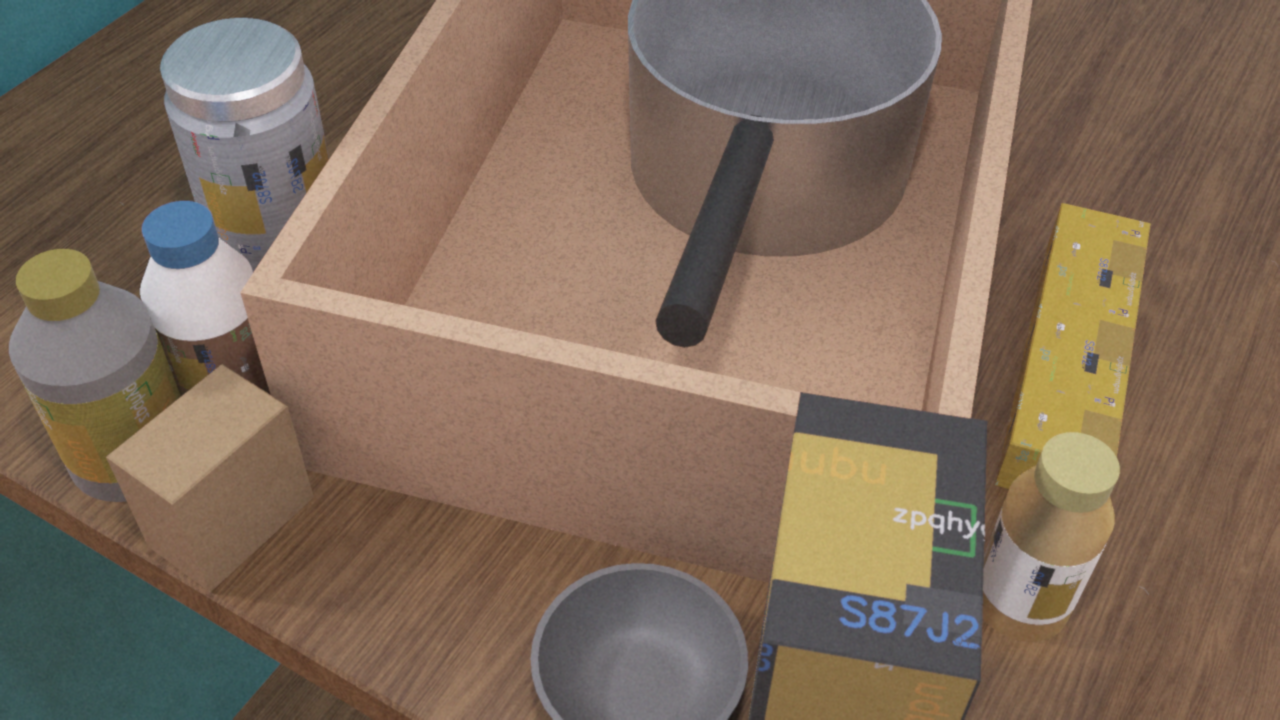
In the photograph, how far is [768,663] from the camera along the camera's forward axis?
0.411 metres

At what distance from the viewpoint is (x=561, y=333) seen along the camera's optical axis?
69.9 cm

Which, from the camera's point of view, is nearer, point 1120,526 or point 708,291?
point 708,291

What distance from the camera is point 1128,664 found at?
4.855ft

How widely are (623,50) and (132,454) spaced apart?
1.437 ft

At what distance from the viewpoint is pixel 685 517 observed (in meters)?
0.584

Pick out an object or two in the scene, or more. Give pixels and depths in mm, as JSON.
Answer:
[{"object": "jar", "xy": [244, 127], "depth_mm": 601}, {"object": "bowl", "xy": [639, 648], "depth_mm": 576}]

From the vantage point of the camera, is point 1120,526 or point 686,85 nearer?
point 1120,526

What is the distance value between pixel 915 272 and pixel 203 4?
51.2cm

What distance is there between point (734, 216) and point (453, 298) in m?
0.186

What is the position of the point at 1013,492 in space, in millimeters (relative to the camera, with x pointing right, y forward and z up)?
(153, 547, -54)

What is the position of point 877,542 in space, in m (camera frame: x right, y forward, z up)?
(0.076, 0.426, -0.058)

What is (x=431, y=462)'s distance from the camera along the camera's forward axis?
60.7 cm

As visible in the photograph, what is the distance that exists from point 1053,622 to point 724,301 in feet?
0.794

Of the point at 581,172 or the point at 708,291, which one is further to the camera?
the point at 581,172

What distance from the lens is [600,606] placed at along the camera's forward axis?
577 mm

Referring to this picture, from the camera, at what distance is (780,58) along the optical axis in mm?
834

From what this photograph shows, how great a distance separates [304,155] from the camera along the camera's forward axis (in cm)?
63.0
